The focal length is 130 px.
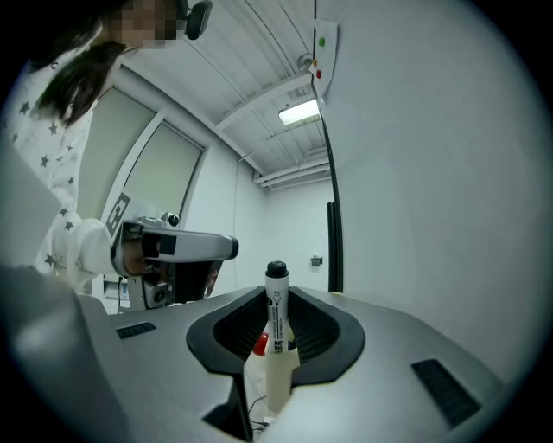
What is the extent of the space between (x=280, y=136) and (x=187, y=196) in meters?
1.726

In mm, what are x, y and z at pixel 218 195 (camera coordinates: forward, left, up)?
(1903, 915, 393)

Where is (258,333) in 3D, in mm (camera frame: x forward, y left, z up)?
(85, 15, -90)

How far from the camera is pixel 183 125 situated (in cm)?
139.1

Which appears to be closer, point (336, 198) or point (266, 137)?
point (336, 198)

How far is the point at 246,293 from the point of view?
8.8cm

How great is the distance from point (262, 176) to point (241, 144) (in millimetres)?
757

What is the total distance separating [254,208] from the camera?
2.662m

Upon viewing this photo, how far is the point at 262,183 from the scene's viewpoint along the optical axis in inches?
109.15

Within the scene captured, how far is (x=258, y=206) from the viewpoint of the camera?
9.158 feet

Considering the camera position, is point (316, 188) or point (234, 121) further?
point (316, 188)

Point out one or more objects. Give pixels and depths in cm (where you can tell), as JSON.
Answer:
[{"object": "white marker", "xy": [276, 303], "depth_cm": 9.2}, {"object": "red cap", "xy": [258, 344]}]

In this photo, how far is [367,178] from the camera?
0.522ft

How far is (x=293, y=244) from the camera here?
2545 millimetres

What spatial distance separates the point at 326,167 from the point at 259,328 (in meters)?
2.331

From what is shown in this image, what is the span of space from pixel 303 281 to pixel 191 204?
7.402 ft

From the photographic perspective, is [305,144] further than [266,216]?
No

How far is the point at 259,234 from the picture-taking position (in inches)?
107.65
